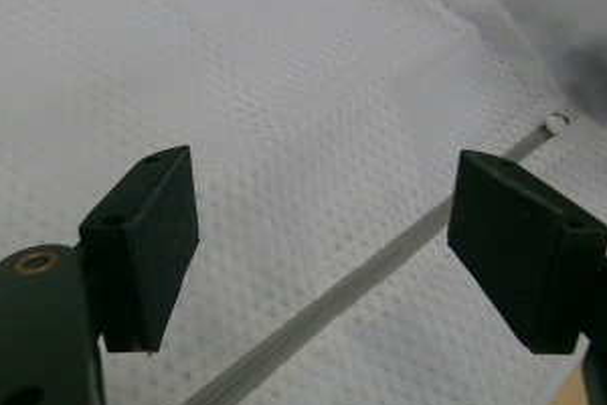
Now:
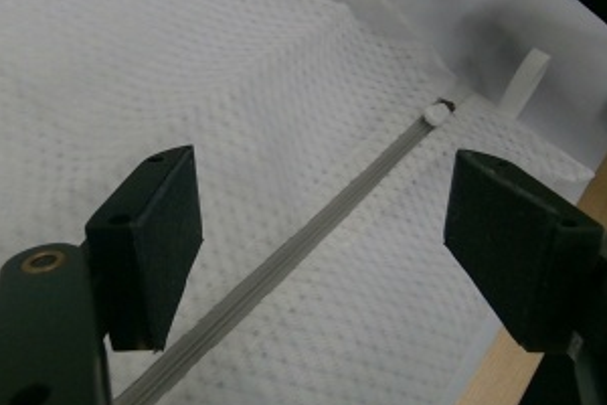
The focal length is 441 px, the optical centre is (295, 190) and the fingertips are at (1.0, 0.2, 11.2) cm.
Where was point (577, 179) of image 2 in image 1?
out of view
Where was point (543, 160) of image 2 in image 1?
out of view
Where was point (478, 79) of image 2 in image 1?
[584, 104]
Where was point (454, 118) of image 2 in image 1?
[569, 130]
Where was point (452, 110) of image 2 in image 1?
[567, 123]
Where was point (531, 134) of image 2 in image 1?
out of view
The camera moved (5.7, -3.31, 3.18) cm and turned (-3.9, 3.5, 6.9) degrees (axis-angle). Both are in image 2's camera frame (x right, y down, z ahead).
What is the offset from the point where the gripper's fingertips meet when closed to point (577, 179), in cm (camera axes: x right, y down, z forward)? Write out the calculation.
In image 1: out of view, so can't triangulate
Estimated depth ≈ 23.0 cm
Right of the camera ≈ 14.9 cm
Down from the camera ≈ -0.6 cm
Offset = (right, down, depth) − fingertips = (14.9, -0.6, 23.0) − (1.0, 0.2, 11.2) = (13.9, -0.8, 11.8) cm
Would closing now pinch that exact spot? no
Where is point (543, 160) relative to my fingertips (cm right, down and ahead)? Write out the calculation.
In image 1: out of view, so can't triangulate
Estimated depth ≈ 23.4 cm
Right of the camera = (x − centre x) × depth ÷ focal length = (543 − 295) × 23.4 ÷ 441 = 13.2 cm
Down from the camera = (y − centre y) × depth ÷ focal length = (160 − 190) × 23.4 ÷ 441 = -1.6 cm
Offset = (right, down, depth) − fingertips = (13.2, -1.6, 23.4) − (1.0, 0.2, 11.2) = (12.2, -1.8, 12.2) cm
Would closing now pinch that exact spot? no
